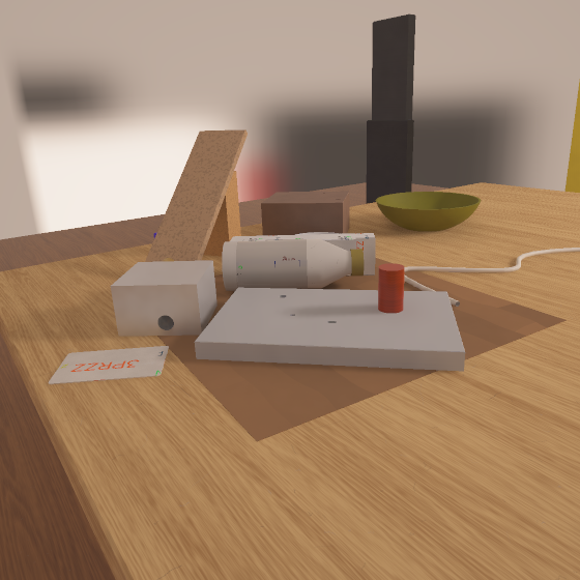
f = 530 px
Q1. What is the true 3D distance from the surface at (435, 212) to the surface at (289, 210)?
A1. 213 mm.

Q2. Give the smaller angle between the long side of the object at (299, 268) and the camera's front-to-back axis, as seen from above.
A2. 88 degrees.

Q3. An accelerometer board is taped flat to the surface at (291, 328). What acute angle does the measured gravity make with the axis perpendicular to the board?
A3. 0 degrees.

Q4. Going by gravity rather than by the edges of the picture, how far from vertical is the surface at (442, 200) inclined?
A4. 32 degrees.

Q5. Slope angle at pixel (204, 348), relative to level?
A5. 90 degrees.

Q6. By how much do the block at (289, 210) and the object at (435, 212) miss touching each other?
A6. 42 mm.

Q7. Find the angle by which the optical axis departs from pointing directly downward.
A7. 71 degrees.

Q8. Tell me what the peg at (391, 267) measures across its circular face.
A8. 23 mm.

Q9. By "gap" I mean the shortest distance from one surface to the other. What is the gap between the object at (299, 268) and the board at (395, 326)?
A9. 14 mm.

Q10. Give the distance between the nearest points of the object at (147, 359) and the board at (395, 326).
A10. 26 mm.

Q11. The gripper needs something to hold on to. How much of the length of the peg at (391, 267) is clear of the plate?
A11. 40 mm.

